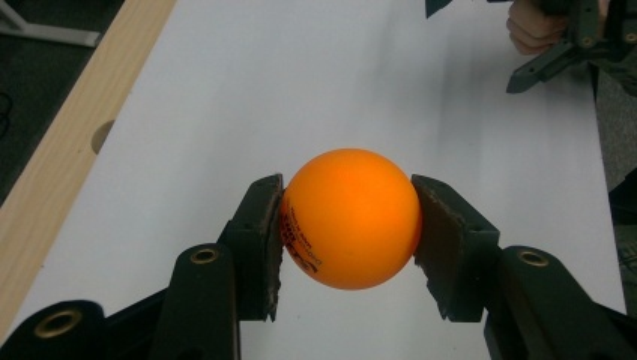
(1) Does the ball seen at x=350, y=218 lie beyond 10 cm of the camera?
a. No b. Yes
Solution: a
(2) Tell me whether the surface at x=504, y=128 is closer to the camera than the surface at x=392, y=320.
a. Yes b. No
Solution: b
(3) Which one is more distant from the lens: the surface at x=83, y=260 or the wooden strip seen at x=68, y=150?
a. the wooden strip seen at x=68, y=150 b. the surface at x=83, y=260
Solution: a
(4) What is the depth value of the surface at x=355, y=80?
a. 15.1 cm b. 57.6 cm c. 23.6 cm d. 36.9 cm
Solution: d
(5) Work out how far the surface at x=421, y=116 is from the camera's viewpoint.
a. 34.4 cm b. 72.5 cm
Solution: a
